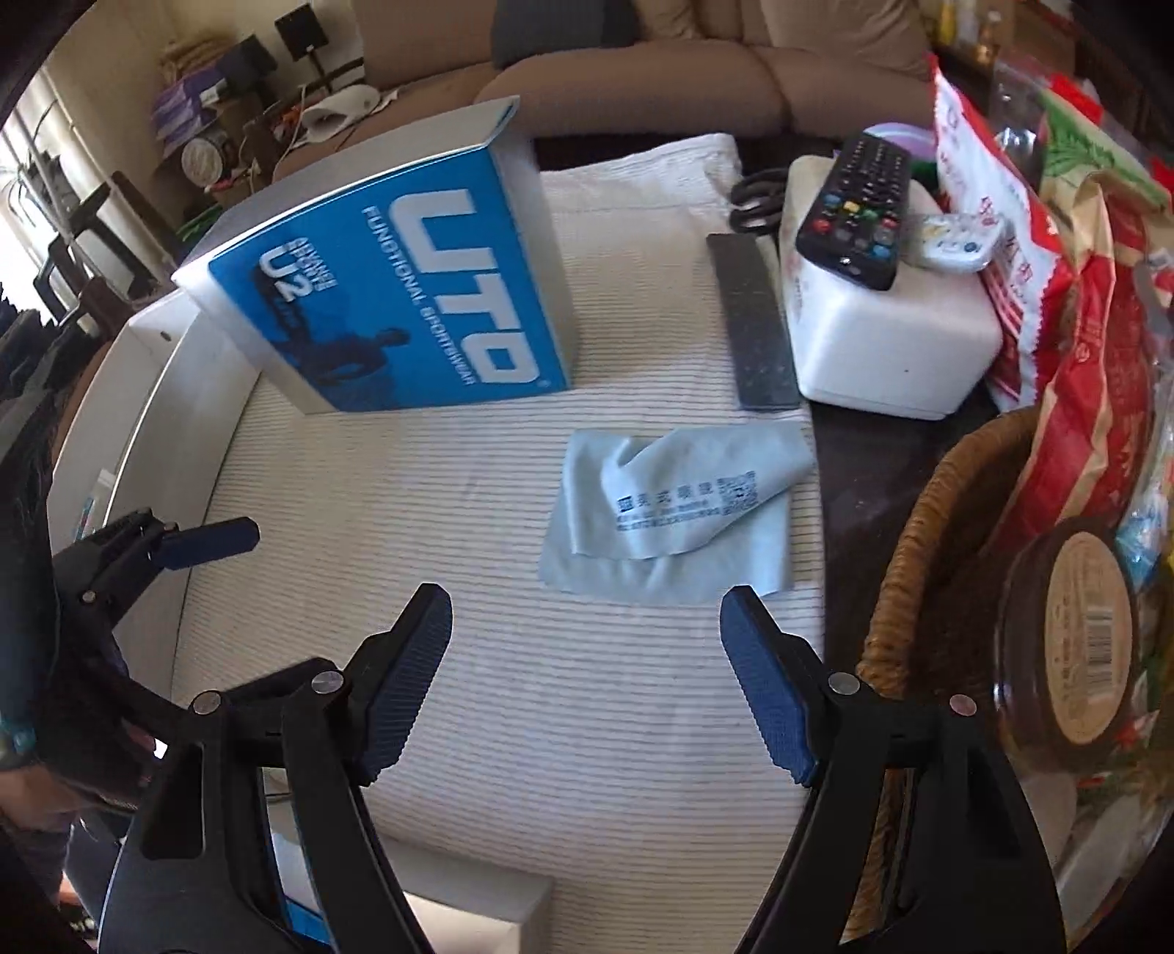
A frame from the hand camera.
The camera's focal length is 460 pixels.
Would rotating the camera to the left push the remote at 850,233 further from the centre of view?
yes

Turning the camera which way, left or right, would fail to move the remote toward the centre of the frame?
left

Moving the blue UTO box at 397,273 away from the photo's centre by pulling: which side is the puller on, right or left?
left

